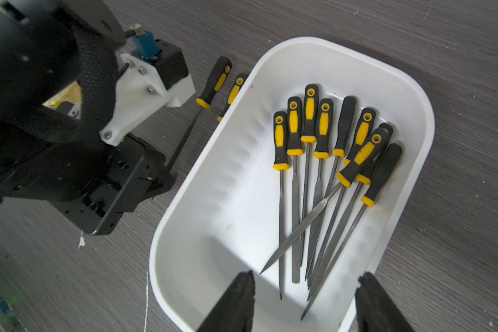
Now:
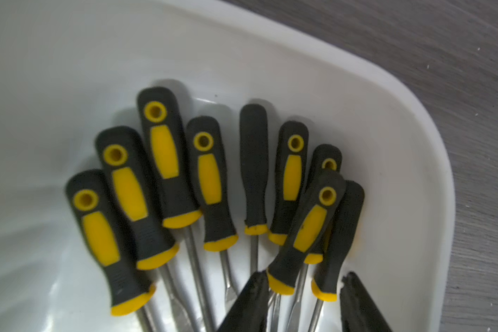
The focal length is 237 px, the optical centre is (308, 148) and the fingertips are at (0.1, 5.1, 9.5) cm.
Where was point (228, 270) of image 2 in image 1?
[320, 172]
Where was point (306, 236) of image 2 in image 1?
[361, 156]
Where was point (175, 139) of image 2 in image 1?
[315, 104]
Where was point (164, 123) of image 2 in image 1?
[312, 97]
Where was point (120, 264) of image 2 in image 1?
[281, 148]
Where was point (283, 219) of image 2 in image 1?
[354, 153]
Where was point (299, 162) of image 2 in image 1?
[367, 126]
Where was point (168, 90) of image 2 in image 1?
[317, 85]
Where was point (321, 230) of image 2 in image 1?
[369, 155]
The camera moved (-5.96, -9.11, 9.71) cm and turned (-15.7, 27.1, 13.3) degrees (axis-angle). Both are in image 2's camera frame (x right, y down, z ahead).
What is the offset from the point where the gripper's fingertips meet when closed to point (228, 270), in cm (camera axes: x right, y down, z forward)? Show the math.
Same point in image 1: (320, 172)
Lens distortion: small
Without the rotation = (320, 172) rotated by (15.7, -27.1, -13.3) degrees = (199, 116)
Disparity in y = 116 − 270 = -154 px
Pixels from centre = 116 − 148 = -32 px
Depth = (focal length × move down − pixels from centre × move ahead) / disparity = (237 × (-9.11) − (-32) × 9.71) / (-154) = (-2159.07 − (-310.72)) / (-154) = -1848.35 / (-154) = 12.0 cm
Right of the camera ≈ -4.1 cm
Down from the camera ≈ 5.8 cm
Offset = (right, down, depth) − fingertips = (-4.1, 5.8, 12.0) − (0.1, 5.1, 9.5) = (-4.2, 0.7, 2.5) cm
If I closed now, would that point be between the fingertips? no
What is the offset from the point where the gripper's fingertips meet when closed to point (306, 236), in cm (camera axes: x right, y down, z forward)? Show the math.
Same point in image 1: (361, 156)
Lens distortion: small
Without the rotation = (361, 156) rotated by (15.7, -27.1, -13.3) degrees = (239, 90)
Disparity in y = 90 − 236 = -146 px
Pixels from centre = 90 − 148 = -58 px
Depth = (focal length × move down − pixels from centre × move ahead) / disparity = (237 × (-9.11) − (-58) × 9.71) / (-146) = (-2159.07 − (-563.18)) / (-146) = -1595.89 / (-146) = 10.9 cm
Right of the camera ≈ -0.1 cm
Down from the camera ≈ 3.8 cm
Offset = (right, down, depth) − fingertips = (-0.1, 3.8, 10.9) − (0.1, 5.1, 9.5) = (-0.2, -1.3, 1.4) cm
If I closed now, would that point be between the fingertips? no
